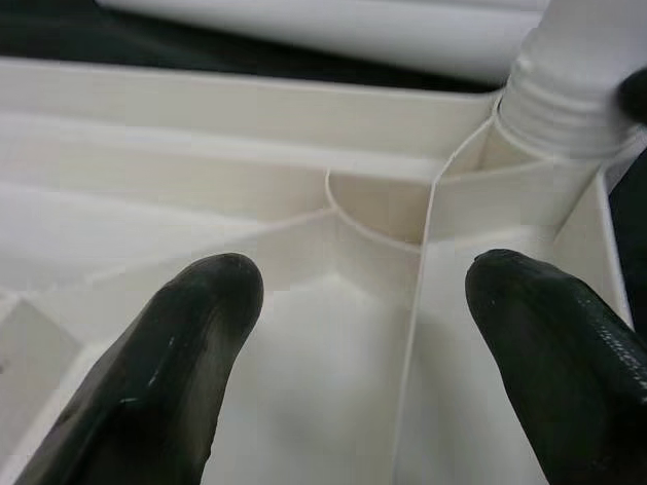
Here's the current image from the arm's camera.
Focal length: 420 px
The 3D distance between the spot at (505, 339) and the spot at (223, 231) comes to 13.8 cm.
The nearer to the camera, of the spot at (223, 231) and the spot at (517, 323), is the spot at (517, 323).
In camera coordinates, the spot at (536, 272) has a depth of 7.9 cm.
In this image, the depth of the spot at (191, 333) is roughly 6.4 cm.
The camera is separated from the spot at (441, 182) by 15.2 cm.
The nearer to the camera, of the spot at (364, 267) and the spot at (505, 339), is the spot at (505, 339).
Measured point to point, the spot at (536, 272) and the spot at (364, 267) are 8.2 cm apart.
The estimated distance from the spot at (441, 182) to the spot at (517, 323) is 8.4 cm.
